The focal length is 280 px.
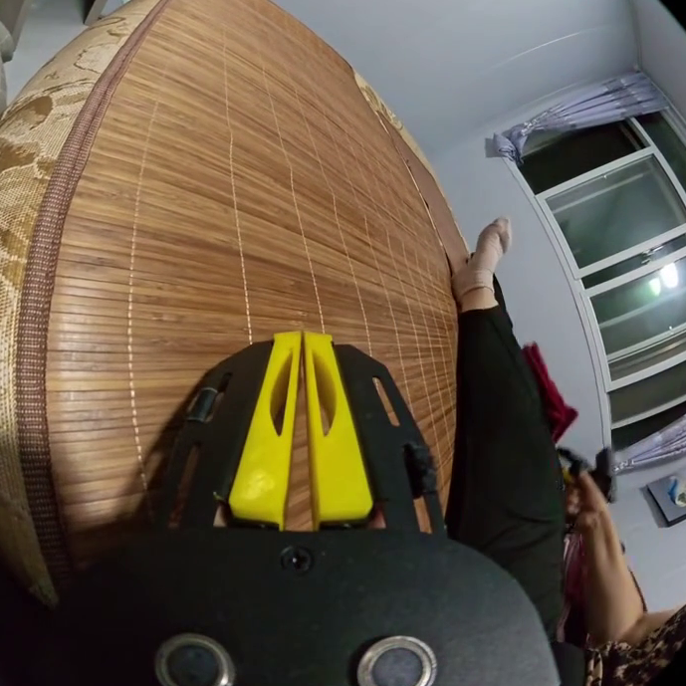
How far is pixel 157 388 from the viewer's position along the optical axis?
0.15m

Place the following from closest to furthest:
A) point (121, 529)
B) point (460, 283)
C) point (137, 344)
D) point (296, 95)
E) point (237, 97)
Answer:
point (121, 529)
point (137, 344)
point (237, 97)
point (296, 95)
point (460, 283)

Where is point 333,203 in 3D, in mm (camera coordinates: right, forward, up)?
(-11, 435, 230)

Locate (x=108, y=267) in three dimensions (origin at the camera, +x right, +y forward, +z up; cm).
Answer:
(-15.0, 13.7, 5.0)

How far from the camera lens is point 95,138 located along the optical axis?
132 millimetres

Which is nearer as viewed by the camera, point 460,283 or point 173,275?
point 173,275

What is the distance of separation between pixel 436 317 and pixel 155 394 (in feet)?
2.24

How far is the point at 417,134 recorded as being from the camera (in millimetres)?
2852

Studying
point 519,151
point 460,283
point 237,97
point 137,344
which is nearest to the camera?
point 137,344

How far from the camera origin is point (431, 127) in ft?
9.11

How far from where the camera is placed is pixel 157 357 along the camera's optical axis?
15.6 centimetres

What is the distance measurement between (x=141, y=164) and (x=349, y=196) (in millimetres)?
400

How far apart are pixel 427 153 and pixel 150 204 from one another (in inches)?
153.79

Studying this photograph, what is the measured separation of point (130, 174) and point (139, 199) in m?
0.03

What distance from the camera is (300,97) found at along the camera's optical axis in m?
0.51

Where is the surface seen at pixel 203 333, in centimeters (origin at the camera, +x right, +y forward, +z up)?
(-10.2, 19.0, 0.7)

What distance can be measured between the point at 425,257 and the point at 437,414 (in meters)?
0.48

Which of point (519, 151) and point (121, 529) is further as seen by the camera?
point (519, 151)

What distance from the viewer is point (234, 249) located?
23.6 centimetres

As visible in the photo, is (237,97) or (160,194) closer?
(160,194)

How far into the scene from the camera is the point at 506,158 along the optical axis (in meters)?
2.77

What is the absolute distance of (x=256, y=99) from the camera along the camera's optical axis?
0.35 m

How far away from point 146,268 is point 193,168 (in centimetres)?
13.0
